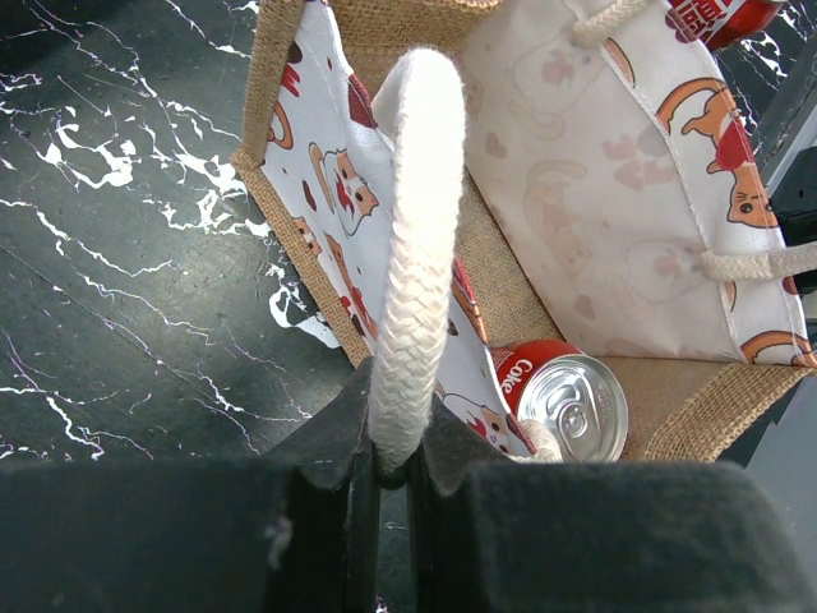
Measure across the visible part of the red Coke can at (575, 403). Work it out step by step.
Real size: about 6.0 cm
Edge pixels: (508, 346), (623, 445)
Size in pixels = sqrt((623 - 508)^2 + (445 - 346)^2) = 152 px
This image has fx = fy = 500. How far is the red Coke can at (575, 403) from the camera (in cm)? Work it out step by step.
Distance from the camera = focal length * real size / size in pixels = 500 * 6.0 / 152 = 19.7 cm
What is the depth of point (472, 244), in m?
0.314
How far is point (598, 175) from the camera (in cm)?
24.2
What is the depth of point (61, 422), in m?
0.239
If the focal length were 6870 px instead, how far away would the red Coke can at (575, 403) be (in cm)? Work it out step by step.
Distance from the camera = focal length * real size / size in pixels = 6870 * 6.0 / 152 = 271.2 cm
